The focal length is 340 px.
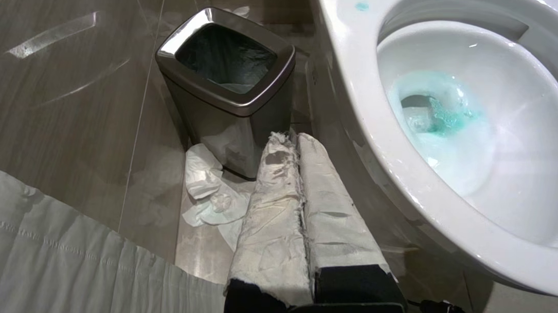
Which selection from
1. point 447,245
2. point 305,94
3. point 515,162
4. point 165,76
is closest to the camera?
point 447,245

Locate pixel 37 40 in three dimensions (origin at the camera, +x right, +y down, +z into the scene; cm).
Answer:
(-23.8, -11.5, 31.9)

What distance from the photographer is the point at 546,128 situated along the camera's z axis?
493 mm

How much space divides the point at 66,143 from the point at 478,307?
2.485 feet

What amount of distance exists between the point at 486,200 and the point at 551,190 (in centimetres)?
7.2

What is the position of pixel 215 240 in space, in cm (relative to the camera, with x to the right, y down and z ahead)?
(-14.3, 18.9, 74.7)

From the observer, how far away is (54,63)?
0.34 meters

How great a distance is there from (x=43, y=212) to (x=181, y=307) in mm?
301

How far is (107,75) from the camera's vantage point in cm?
45.0

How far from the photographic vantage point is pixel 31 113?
30.9 centimetres

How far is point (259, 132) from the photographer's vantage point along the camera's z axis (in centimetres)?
63.5

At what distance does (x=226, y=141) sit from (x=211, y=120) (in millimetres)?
69

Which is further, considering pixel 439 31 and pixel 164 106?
pixel 164 106

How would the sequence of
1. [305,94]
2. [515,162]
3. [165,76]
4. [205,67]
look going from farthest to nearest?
[305,94] > [205,67] > [165,76] > [515,162]

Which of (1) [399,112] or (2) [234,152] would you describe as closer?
(1) [399,112]

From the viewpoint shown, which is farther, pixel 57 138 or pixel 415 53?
pixel 415 53

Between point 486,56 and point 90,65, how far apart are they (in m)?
0.59

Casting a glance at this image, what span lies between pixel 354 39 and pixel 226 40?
30.0 cm

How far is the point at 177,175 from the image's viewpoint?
75.9 centimetres

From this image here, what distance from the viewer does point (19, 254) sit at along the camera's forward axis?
166mm

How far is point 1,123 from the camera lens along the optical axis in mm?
274

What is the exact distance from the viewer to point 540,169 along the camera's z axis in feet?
1.57

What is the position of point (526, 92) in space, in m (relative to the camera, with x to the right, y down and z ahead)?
(0.371, -0.096, 0.524)
